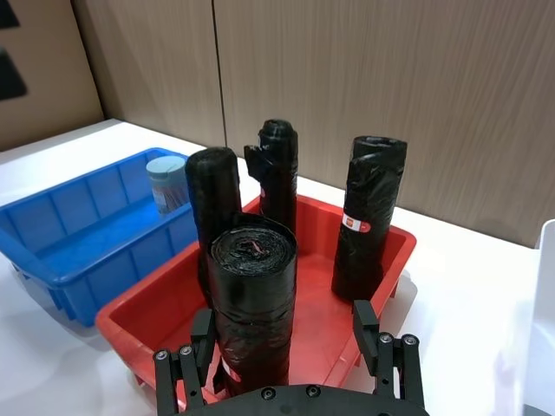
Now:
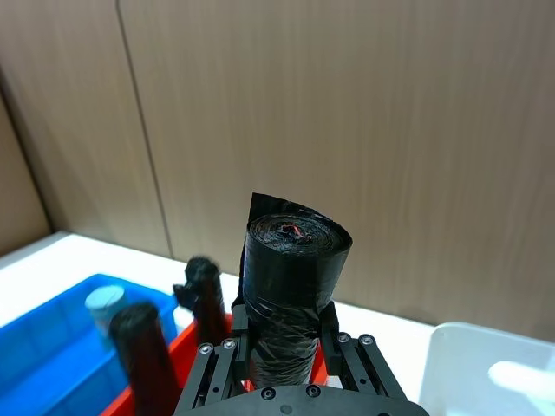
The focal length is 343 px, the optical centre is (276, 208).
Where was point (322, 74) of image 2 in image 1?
out of view
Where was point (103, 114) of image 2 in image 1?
out of view
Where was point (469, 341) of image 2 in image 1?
out of view
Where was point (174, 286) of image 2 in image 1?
[247, 147]
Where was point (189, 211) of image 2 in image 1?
[251, 98]
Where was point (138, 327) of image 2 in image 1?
[217, 165]
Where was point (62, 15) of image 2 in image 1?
out of view
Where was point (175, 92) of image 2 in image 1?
out of view
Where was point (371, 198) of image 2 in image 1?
[475, 84]
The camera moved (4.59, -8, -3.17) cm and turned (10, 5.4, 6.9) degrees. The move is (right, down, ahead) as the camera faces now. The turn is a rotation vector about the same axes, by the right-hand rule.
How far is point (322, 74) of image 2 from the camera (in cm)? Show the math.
In image 1: out of view, so can't triangulate
Depth by eye: about 41.9 cm
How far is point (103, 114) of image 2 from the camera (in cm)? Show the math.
In image 1: out of view, so can't triangulate
Depth by eye: about 62.3 cm
